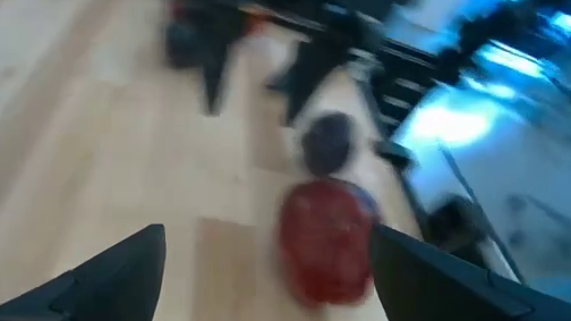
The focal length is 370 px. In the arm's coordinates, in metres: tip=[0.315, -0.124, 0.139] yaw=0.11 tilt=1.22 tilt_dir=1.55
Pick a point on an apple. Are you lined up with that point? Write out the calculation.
Apple: pixel (330, 242)
Where the gripper would land, going straight down: below the picture
Error right in the picture: about 0.083 m
Error up in the picture: about 0.087 m
Picture right, in the arm's axes = (cos(yaw), sin(yaw)) = (cos(0.11), sin(0.11)) = (0.994, 0.110)
Picture up, in the arm's axes = (-sin(yaw), cos(yaw)) = (-0.110, 0.994)
Move = error right * picture right + error up * picture up = 0.083 * (0.994, 0.110) + 0.087 * (-0.110, 0.994) = (0.073, 0.096) m
Target = tip + move = (0.315, -0.124) + (0.073, 0.096) = (0.388, -0.028) m
Distance to move = sqrt(0.073^2 + 0.096^2) = 0.121 m
Lined up (within 0.02 m)? 0.121 >= 0.02, so no
